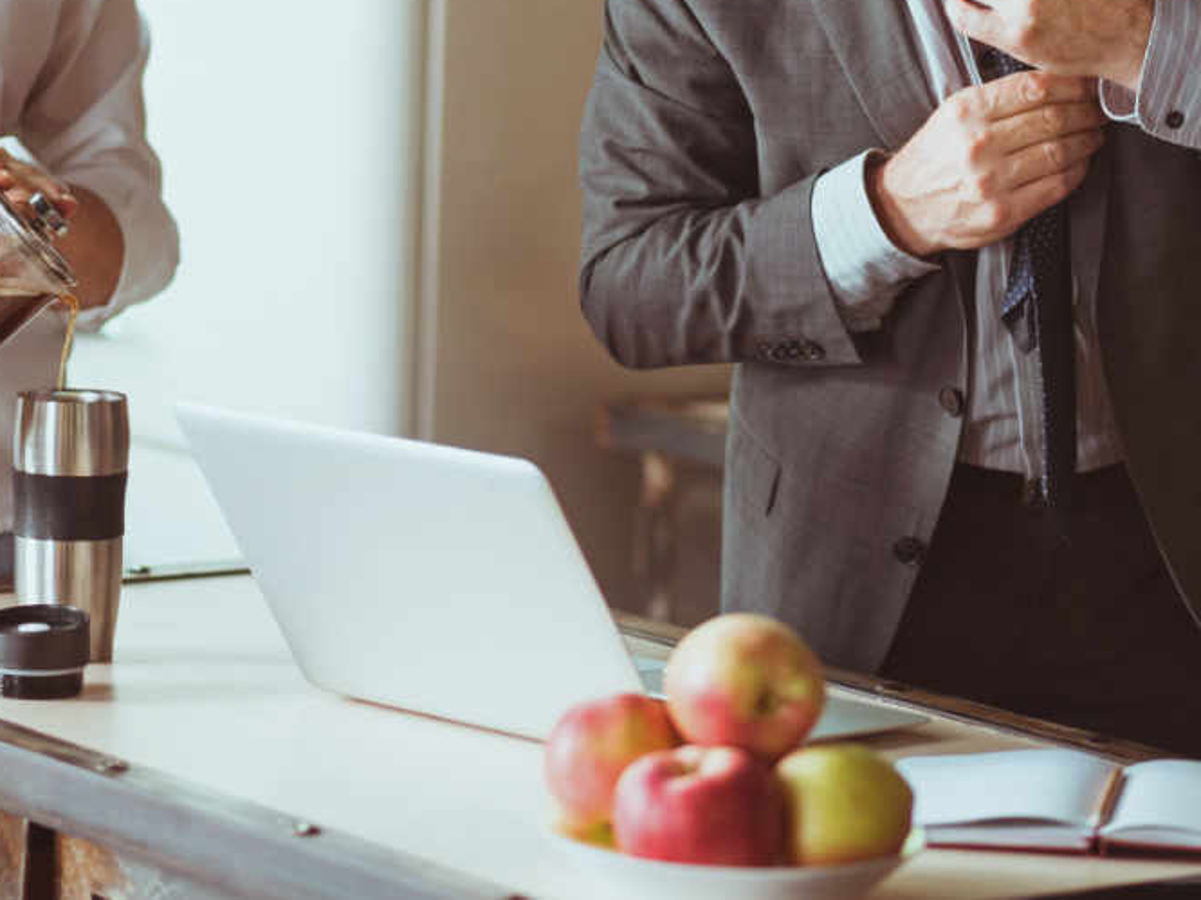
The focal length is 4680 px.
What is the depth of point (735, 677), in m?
2.509
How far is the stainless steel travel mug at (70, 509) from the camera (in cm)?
291.4
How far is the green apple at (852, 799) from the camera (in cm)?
244.2
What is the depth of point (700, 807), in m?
2.432
